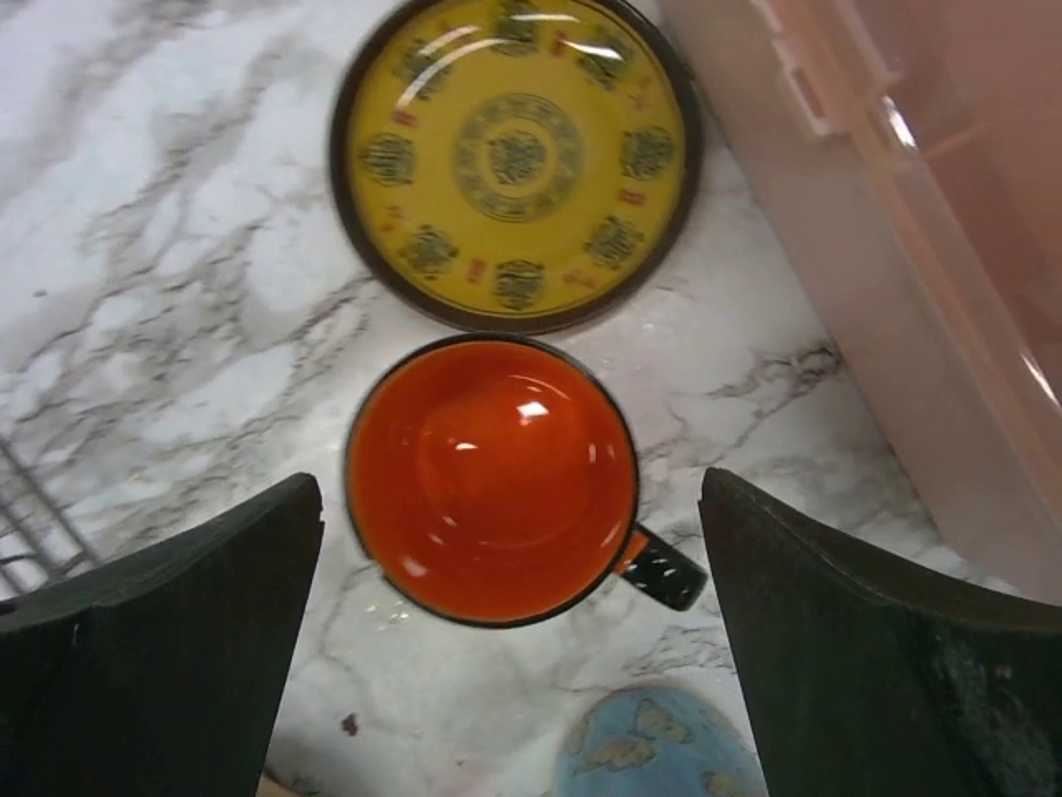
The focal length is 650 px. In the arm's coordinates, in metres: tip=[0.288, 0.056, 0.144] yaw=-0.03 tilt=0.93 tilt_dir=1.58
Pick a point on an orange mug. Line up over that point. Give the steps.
Orange mug: pixel (492, 464)
Where the gripper would land: (536, 465)
Error right in the image ≈ -0.019 m
Error up in the image ≈ 0.000 m
Image right, in the arm's axes = (cos(yaw), sin(yaw)) = (cos(-0.03), sin(-0.03)) = (1.000, -0.030)
Image up, in the arm's axes = (-sin(yaw), cos(yaw)) = (0.030, 1.000)
Move = error right × image right + error up × image up = -0.019 × (1.000, -0.030) + 0.000 × (0.030, 1.000) = (-0.019, 0.001) m
Goal = tip + move = (0.288, 0.056) + (-0.019, 0.001) = (0.269, 0.057) m
Length of the move = √((-0.019)² + 0.001²) = 0.019 m
Lined up before the move (within 0.02 m)? 0.019 < 0.02, so yes
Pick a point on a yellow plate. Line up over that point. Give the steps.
Yellow plate: pixel (518, 140)
Where the gripper would land: (536, 465)
Error right in the image ≈ -0.006 m
Error up in the image ≈ 0.138 m
Image right, in the arm's axes = (cos(yaw), sin(yaw)) = (cos(-0.03), sin(-0.03)) = (1.000, -0.030)
Image up, in the arm's axes = (-sin(yaw), cos(yaw)) = (0.030, 1.000)
Move = error right × image right + error up × image up = -0.006 × (1.000, -0.030) + 0.138 × (0.030, 1.000) = (-0.002, 0.138) m
Goal = tip + move = (0.288, 0.056) + (-0.002, 0.138) = (0.286, 0.194) m
Length of the move = √((-0.002)² + 0.138²) = 0.138 m
Lined up before the move (within 0.02 m)? 0.138 ≥ 0.02, so no
